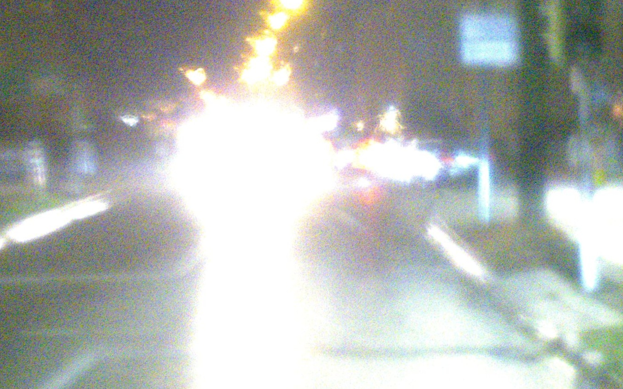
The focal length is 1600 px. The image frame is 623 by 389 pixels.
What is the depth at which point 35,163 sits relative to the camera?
122 feet

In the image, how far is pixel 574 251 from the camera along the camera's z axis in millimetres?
17993

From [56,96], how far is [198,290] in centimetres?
2208

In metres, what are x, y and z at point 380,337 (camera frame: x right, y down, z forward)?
(0.55, 1.13, 12.76)

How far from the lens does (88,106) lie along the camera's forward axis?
124 feet

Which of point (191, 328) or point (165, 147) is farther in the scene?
point (165, 147)

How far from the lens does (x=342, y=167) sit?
168 ft

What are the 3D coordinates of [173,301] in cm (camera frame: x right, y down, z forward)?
(-136, 105, 1581)

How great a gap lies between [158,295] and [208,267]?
119 inches

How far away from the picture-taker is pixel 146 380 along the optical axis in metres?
10.1

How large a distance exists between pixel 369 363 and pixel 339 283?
5700 mm

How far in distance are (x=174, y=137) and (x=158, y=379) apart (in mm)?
60995

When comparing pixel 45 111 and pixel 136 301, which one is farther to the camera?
pixel 45 111

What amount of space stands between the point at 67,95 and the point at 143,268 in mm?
19534

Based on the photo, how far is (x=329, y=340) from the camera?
38.8 ft

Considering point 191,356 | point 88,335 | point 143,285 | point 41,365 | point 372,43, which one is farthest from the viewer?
point 372,43

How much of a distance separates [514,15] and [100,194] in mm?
15201

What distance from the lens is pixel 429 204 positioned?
25.3 m

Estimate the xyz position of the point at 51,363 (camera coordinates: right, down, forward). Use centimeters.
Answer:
(-179, 115, 1106)

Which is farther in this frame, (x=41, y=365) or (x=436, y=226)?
(x=436, y=226)

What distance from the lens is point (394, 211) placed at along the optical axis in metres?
25.2

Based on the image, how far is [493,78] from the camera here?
82.4ft

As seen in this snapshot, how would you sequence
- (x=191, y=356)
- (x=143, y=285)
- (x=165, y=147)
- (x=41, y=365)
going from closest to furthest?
(x=41, y=365), (x=191, y=356), (x=143, y=285), (x=165, y=147)
